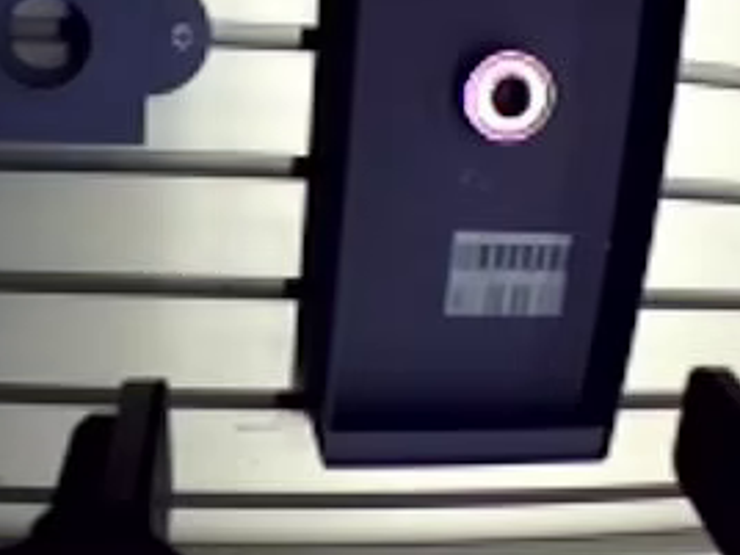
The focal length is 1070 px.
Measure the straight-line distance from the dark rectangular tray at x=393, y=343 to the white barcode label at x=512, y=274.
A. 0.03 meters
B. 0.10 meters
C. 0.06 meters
C. 0.06 meters

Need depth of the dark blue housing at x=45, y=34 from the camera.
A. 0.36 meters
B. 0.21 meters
A. 0.36 meters

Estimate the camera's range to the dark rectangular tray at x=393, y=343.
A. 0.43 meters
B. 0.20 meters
A. 0.43 meters

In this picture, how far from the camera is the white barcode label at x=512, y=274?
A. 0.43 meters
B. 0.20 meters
A. 0.43 meters

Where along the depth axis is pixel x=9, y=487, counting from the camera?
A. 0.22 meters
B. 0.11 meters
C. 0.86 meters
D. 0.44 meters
D. 0.44 meters

